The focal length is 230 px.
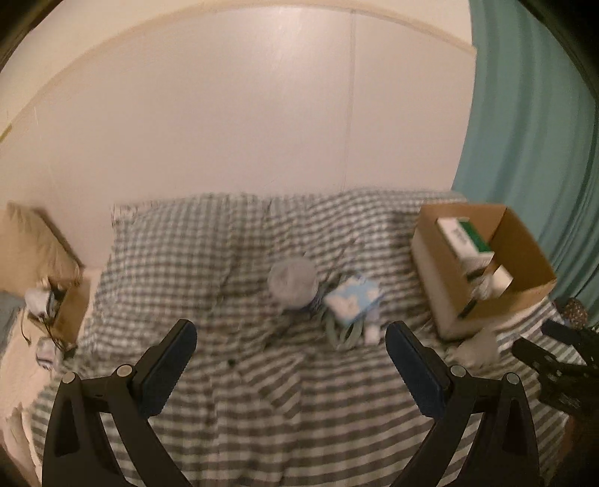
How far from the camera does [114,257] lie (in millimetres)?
349

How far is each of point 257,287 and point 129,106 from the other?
1.490ft

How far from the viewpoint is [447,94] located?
0.334m

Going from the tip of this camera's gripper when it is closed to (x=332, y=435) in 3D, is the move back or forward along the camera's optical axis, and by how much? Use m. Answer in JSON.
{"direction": "forward", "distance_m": 0.028}

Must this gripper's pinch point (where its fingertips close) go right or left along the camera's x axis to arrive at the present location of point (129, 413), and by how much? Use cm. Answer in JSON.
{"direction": "left", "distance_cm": 4.6}

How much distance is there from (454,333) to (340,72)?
0.470 metres

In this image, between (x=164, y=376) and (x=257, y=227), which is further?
(x=257, y=227)

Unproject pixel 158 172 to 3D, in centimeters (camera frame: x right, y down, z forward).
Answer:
(-29.3, -18.4, 42.9)

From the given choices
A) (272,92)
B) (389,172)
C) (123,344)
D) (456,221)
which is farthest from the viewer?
(389,172)

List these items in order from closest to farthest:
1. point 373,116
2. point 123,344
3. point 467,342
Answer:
1. point 467,342
2. point 123,344
3. point 373,116

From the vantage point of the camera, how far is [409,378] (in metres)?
0.076

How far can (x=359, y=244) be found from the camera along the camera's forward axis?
39.3 cm

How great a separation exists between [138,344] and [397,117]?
2.074 ft

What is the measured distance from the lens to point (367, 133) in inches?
16.35

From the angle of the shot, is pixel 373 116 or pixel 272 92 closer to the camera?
pixel 272 92

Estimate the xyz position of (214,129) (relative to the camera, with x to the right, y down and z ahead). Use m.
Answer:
(-0.149, -0.248, 0.388)

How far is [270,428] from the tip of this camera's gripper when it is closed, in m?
0.131

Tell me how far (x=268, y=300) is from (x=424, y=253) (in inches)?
9.90

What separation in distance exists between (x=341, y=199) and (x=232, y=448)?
0.441 m

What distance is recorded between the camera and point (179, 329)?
3.57 inches

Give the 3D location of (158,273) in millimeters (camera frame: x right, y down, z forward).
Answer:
(-225, 31, 348)

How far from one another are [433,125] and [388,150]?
13.8cm

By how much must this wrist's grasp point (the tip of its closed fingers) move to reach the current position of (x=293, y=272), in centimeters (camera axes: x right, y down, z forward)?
(0.4, -1.3, 16.3)

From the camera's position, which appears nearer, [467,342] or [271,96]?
[467,342]

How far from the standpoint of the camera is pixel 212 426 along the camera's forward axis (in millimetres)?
176

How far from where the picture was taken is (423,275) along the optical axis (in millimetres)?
313

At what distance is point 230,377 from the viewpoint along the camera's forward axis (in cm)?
21.8
